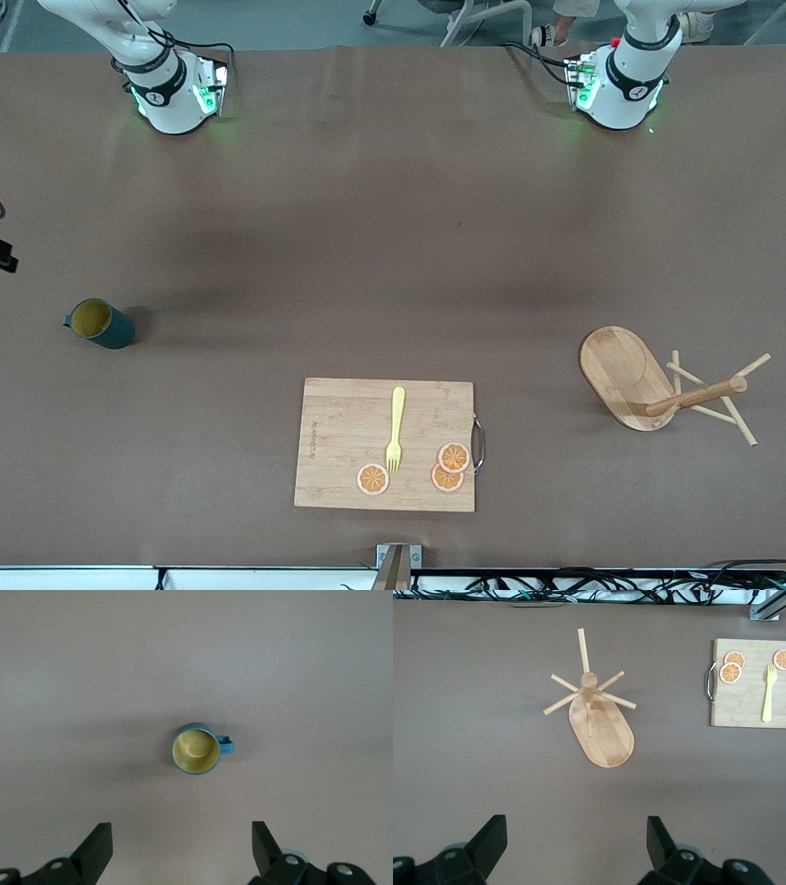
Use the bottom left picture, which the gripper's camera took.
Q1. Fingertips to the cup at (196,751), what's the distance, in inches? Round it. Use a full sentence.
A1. The cup at (196,751) is located 13 in from the end effector's fingertips.

